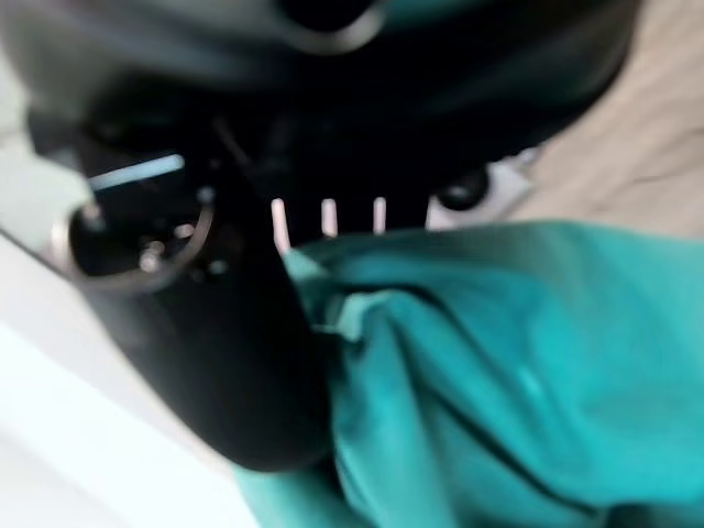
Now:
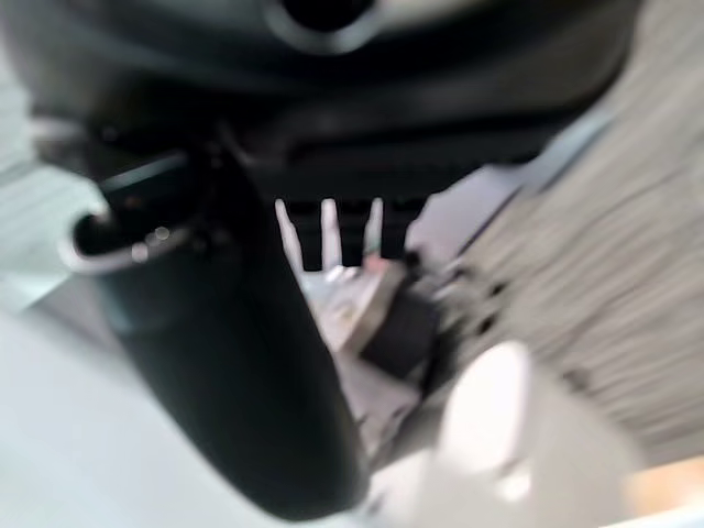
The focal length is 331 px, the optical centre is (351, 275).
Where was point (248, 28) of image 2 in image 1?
on the gripper
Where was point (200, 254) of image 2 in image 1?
on the gripper
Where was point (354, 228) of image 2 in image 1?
moved
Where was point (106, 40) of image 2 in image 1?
on the gripper
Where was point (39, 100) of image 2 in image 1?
on the gripper
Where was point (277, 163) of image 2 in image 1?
on the gripper
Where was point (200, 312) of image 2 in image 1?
on the gripper
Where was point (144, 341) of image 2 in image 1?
on the gripper
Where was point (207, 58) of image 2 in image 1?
on the gripper
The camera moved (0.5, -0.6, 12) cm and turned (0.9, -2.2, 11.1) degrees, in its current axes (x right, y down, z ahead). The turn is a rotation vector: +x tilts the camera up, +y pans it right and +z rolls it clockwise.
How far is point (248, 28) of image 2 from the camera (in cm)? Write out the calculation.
Match in image 1: it moves with the camera, so can't triangulate
Estimated depth ≈ 4.0 cm
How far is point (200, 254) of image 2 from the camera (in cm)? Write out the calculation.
Match in image 1: it moves with the camera, so can't triangulate
Estimated depth ≈ 4.3 cm
